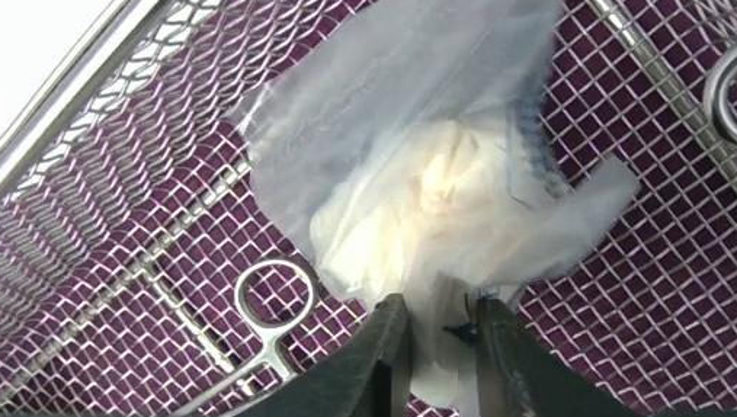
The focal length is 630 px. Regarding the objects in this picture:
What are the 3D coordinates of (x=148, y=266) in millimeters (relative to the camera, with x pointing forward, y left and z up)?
(203, 66, -18)

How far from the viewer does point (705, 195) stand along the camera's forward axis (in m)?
0.145

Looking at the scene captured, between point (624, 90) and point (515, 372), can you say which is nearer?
point (515, 372)

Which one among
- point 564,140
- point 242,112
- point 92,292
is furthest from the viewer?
point 92,292

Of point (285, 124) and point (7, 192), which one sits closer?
point (7, 192)

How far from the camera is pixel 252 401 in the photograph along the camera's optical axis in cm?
19.7

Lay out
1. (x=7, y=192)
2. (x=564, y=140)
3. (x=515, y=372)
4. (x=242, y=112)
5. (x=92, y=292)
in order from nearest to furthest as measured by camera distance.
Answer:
1. (x=515, y=372)
2. (x=7, y=192)
3. (x=564, y=140)
4. (x=242, y=112)
5. (x=92, y=292)

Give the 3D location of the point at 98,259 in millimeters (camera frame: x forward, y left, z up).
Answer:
(207, 83, -16)

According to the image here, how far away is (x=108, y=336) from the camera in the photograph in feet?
0.711

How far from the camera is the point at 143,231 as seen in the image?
20.1cm

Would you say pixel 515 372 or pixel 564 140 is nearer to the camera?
pixel 515 372

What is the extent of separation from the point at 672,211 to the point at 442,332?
6.6 cm

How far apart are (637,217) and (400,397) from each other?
0.248 ft

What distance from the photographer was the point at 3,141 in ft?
0.404

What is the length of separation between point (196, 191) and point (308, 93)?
2.01 inches

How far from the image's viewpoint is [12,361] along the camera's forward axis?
0.231m

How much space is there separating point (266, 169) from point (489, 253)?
62 mm

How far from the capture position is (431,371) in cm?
14.1

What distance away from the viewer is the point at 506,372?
0.093 meters

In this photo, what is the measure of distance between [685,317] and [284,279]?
0.112m

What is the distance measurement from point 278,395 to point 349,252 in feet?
0.216

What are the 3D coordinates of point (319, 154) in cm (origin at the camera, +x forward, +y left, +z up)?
(15.7, 1.1, 1.3)

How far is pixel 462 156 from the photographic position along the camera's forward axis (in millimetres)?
143
